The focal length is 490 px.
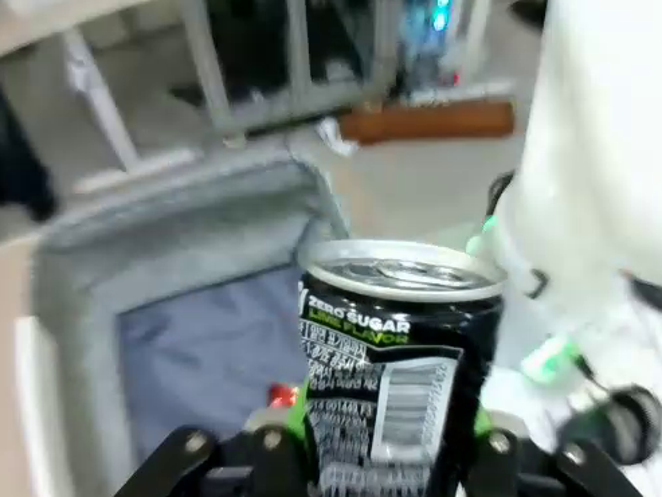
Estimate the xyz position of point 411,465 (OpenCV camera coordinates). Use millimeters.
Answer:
(19, 51, 105)

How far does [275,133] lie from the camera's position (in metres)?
1.618

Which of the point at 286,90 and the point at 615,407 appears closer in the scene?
the point at 615,407

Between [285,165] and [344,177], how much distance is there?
1215 millimetres

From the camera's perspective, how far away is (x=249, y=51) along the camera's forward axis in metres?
1.502

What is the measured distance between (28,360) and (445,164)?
146.6 centimetres

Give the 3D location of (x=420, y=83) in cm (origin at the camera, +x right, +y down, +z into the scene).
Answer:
(32.3, -60.1, 168.7)

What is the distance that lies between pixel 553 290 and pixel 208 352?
28.1 centimetres

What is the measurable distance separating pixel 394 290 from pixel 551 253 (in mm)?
283

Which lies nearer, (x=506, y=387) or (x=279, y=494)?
(x=279, y=494)

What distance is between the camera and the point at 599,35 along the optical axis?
217 millimetres

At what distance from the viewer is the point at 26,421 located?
0.783 feet

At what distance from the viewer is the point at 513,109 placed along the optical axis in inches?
66.62

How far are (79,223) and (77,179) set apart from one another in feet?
4.740

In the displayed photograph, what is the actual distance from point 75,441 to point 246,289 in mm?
180

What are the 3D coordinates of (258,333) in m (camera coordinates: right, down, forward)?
(-0.057, 0.066, 0.371)

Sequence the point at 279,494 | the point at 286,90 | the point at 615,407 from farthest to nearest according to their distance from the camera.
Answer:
the point at 286,90 > the point at 615,407 > the point at 279,494

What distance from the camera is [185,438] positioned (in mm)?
105

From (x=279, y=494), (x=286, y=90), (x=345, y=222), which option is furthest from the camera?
(x=286, y=90)

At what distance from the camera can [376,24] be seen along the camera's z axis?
1.397 meters

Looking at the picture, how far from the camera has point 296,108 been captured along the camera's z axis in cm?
152.4

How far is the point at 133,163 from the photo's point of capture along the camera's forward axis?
4.957 feet

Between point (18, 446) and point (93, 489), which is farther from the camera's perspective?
point (18, 446)
